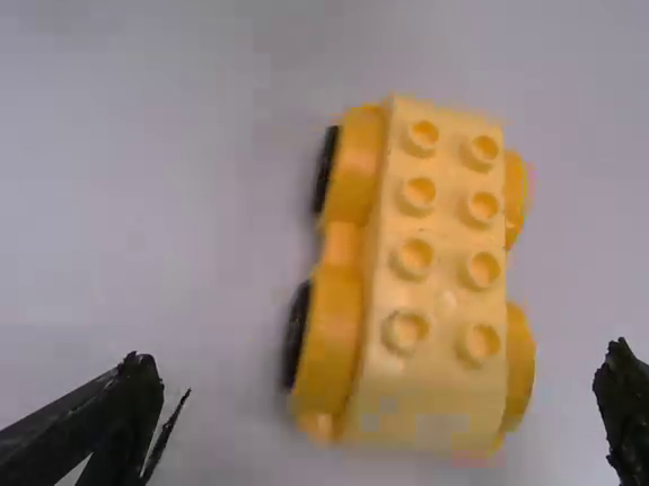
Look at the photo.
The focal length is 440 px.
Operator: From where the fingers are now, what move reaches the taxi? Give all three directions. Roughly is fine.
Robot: right by 1 cm / up by 2 cm / forward by 1 cm
